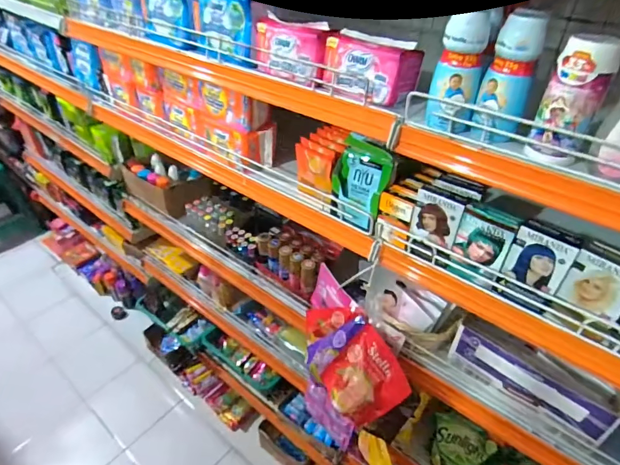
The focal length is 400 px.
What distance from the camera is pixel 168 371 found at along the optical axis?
1636 mm

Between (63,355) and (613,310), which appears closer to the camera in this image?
(613,310)

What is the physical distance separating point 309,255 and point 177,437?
1.096 m

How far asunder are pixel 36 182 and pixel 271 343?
1376 millimetres

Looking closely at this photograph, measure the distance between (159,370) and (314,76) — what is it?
4.877 ft

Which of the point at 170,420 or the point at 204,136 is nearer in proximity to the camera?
the point at 204,136

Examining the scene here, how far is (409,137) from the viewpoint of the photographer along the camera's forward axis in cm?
50.0

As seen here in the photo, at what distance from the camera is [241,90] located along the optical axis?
0.669 m

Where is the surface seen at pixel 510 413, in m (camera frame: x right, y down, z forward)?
(0.308, 0.277, 0.600)

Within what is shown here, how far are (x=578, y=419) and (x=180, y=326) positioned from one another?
46.60 inches

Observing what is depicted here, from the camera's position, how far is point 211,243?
1025 millimetres

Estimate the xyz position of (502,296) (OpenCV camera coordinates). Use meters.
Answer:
(0.259, 0.086, 0.525)

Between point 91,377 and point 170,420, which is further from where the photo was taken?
point 91,377

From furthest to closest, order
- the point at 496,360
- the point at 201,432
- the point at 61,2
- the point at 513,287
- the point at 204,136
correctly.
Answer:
the point at 201,432
the point at 61,2
the point at 204,136
the point at 496,360
the point at 513,287

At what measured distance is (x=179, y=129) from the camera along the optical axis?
83.2 cm

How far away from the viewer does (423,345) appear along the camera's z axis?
2.141ft

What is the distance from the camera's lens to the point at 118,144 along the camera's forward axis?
1.113 metres

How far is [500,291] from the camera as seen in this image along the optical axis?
20.70 inches

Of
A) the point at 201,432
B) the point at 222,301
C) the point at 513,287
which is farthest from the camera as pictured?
the point at 201,432

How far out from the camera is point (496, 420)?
0.623 m

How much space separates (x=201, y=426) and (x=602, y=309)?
1.468m

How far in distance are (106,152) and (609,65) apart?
3.818ft

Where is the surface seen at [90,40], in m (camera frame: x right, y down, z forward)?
(-0.484, -0.424, 0.882)
